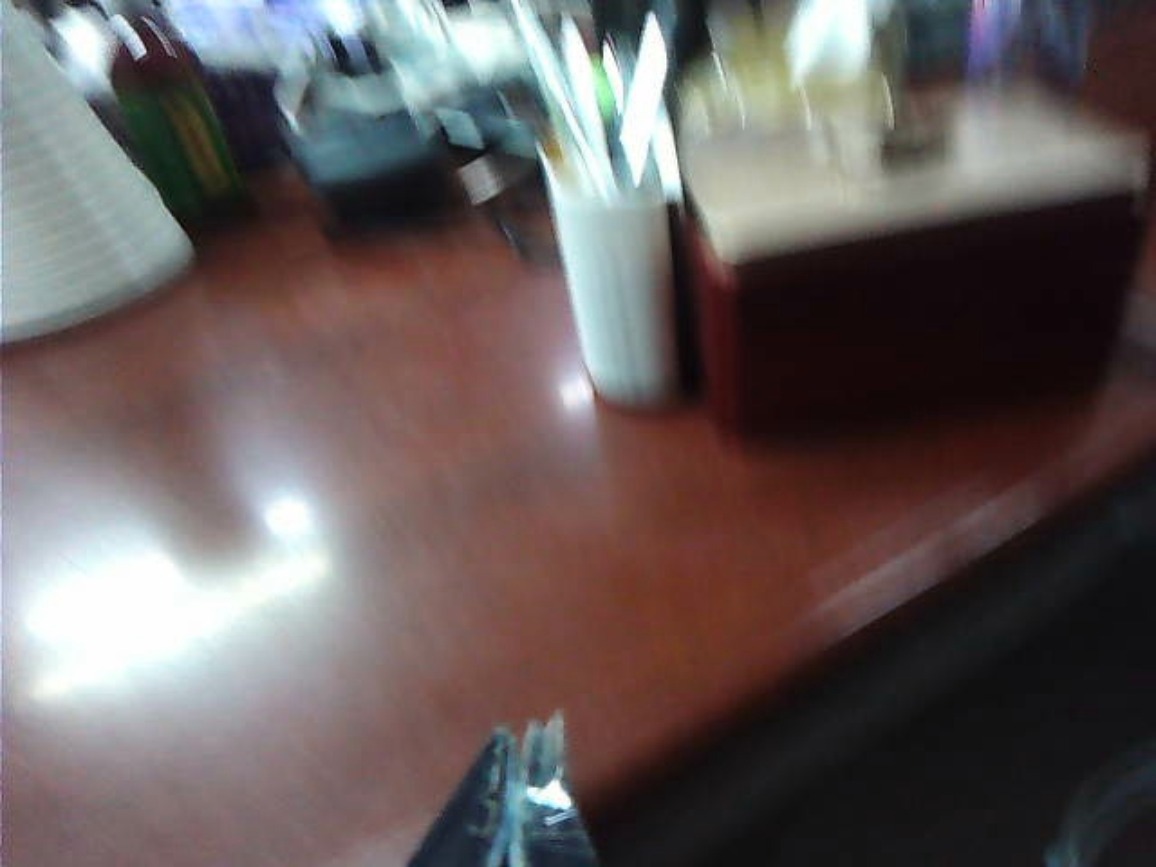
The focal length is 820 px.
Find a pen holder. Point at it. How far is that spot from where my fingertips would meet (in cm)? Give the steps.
Where the fingertips would meet: pixel (511, 750), depth ≈ 9.6 cm
Pen holder: pixel (611, 239), depth ≈ 30.8 cm
Forward = object depth − fingertip depth = 30.8 − 9.6 = 21.2 cm
Right of the fingertips ≈ 1.8 cm
Down from the fingertips ≈ -10.9 cm
Straight-line distance = √(forward² + right² + down²) = √(21.2² + 1.8² + (-10.9)²) = 23.9 cm
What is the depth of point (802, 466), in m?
0.30
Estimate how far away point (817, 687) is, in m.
0.25
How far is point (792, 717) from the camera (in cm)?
24.8
